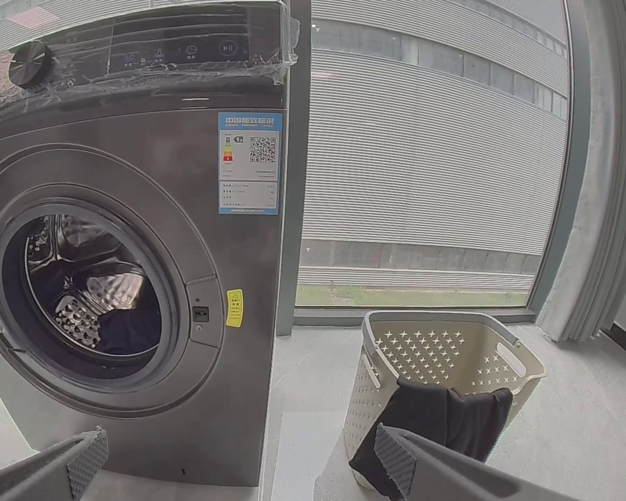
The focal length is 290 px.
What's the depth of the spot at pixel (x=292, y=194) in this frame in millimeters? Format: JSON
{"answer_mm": 963}
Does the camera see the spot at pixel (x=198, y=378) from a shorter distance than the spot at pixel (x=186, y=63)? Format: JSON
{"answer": false}
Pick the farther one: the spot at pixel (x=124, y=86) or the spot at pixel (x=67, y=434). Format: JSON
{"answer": "spot at pixel (x=67, y=434)"}
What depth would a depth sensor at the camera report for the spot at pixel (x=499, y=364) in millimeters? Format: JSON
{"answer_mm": 650}
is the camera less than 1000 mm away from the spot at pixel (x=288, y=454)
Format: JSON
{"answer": true}
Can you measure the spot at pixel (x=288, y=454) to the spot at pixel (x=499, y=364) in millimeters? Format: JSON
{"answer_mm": 568}
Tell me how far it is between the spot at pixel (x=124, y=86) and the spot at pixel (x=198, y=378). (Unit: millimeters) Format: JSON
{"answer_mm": 399}
